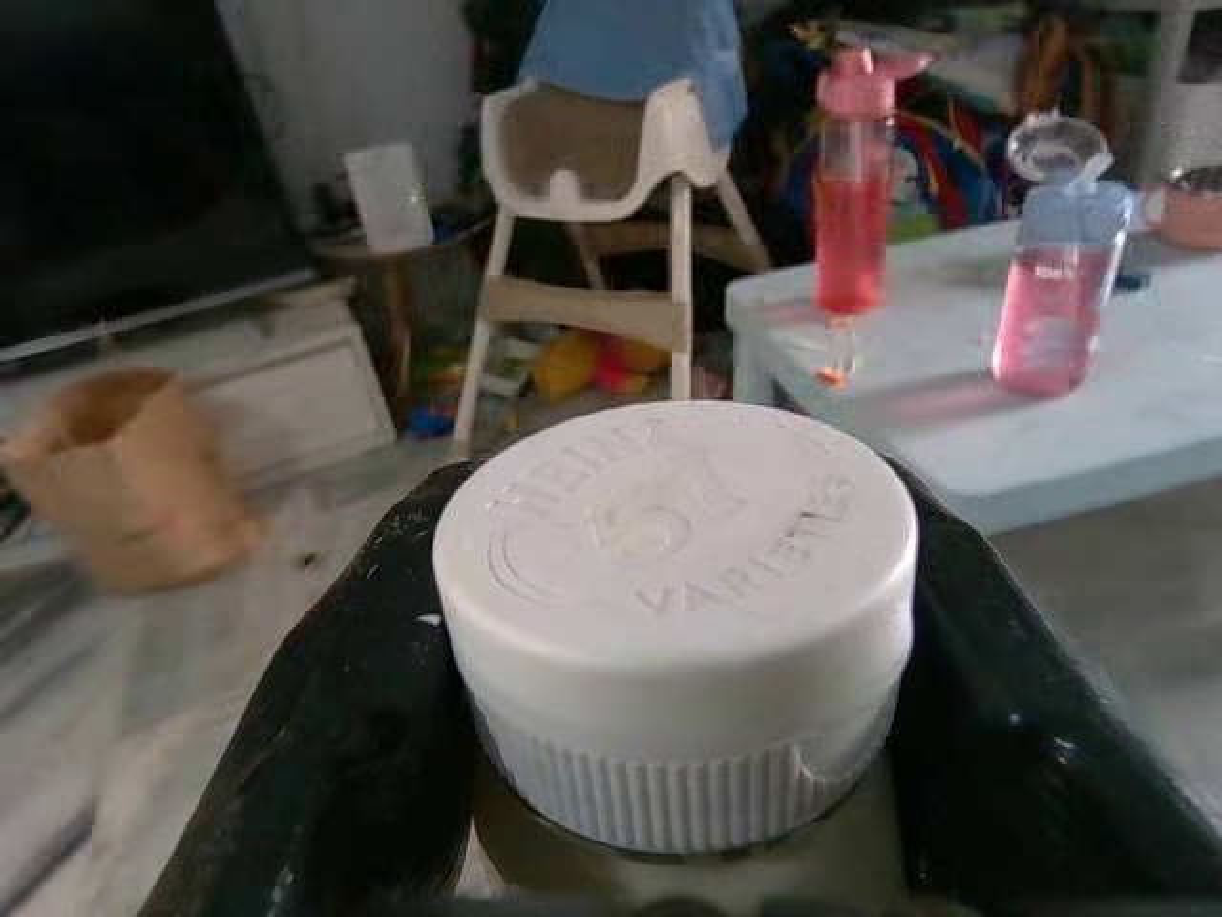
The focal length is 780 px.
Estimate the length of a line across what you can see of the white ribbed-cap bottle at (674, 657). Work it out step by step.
Physical size ≈ 4.0 cm
Endpoints: (674, 402), (674, 853)
Apparent size = 853 - 402 = 451 px
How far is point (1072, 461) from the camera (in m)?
0.627
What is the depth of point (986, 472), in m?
0.625
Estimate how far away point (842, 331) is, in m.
0.853
